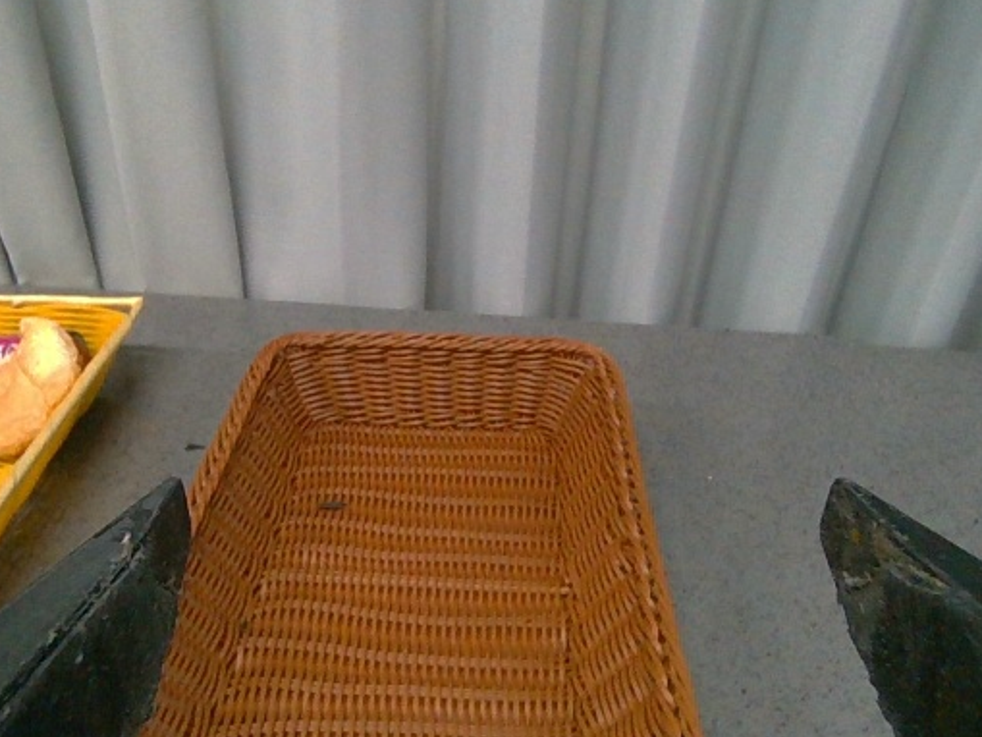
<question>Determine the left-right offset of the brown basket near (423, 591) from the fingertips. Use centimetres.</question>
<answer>1.1 centimetres left.</answer>
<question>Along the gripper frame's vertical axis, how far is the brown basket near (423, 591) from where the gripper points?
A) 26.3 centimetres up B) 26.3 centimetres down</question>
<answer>B)</answer>
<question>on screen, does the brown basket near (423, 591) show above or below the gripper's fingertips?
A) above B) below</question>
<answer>B)</answer>
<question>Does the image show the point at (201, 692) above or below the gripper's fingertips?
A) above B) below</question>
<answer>B)</answer>
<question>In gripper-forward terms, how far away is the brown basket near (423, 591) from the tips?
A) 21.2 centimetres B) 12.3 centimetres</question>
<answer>A)</answer>
